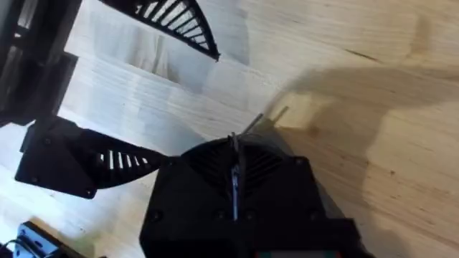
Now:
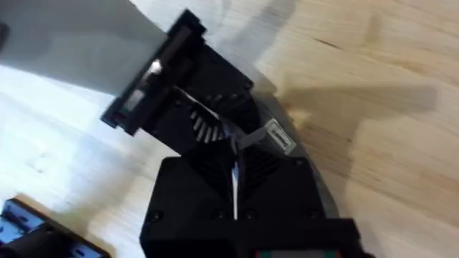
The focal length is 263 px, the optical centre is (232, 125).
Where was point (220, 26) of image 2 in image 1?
[231, 38]
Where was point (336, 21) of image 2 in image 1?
[372, 27]
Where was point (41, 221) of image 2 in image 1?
[56, 247]
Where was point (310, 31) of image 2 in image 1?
[340, 41]
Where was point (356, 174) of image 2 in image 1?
[399, 212]
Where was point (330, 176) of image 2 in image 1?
[367, 213]
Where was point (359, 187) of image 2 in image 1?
[404, 227]
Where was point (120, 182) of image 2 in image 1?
[132, 210]
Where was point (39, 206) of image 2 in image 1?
[53, 230]
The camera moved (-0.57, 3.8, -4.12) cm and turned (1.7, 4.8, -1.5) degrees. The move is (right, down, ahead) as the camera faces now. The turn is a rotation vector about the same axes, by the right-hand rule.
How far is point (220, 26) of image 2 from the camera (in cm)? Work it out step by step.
Same point in image 1: (231, 38)
Lens distortion: small
Without the rotation = (231, 38) rotated by (-1.7, -4.8, 1.5) degrees = (211, 46)
Disparity in y = 46 − 26 = 20 px
Pixels from centre = 46 − 125 = -79 px
Depth = (focal length × move down − pixels from centre × move ahead) / disparity = (263 × 3.8 − (-79) × (-4.12)) / 20 = (999.4 − 325.48) / 20 = 673.92 / 20 = 33.7 cm
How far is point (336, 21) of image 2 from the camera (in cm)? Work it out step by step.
Same point in image 1: (372, 27)
Lens distortion: small
Without the rotation = (372, 27) rotated by (-1.7, -4.8, 1.5) degrees = (346, 43)
Disparity in y = 43 − 21 = 22 px
Pixels from centre = 43 − 125 = -82 px
Depth = (focal length × move down − pixels from centre × move ahead) / disparity = (263 × 3.8 − (-82) × (-4.12)) / 22 = (999.4 − 337.84) / 22 = 661.56 / 22 = 30.1 cm
